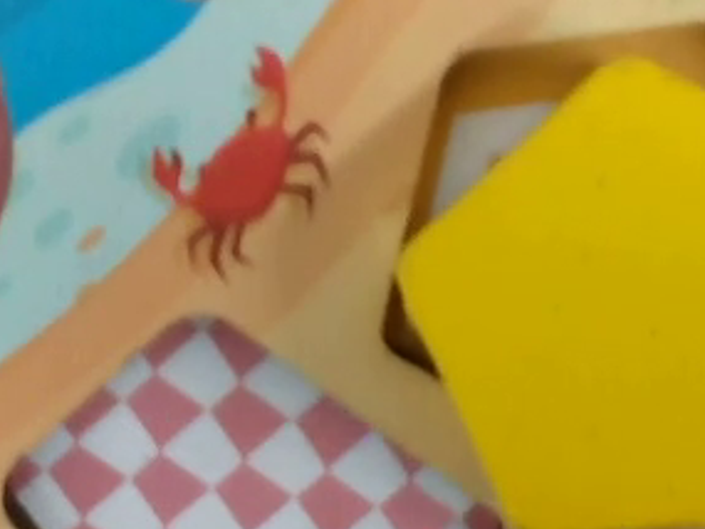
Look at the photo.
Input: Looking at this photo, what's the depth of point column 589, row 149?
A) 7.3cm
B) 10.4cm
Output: B
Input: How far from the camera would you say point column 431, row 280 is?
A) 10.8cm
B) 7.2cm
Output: A
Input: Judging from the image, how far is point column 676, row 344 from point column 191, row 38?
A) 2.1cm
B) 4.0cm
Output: B
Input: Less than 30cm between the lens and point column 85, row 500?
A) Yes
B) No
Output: A
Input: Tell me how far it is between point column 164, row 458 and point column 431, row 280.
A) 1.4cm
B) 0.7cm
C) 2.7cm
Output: C
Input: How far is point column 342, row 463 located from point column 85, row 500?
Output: 2.1cm.
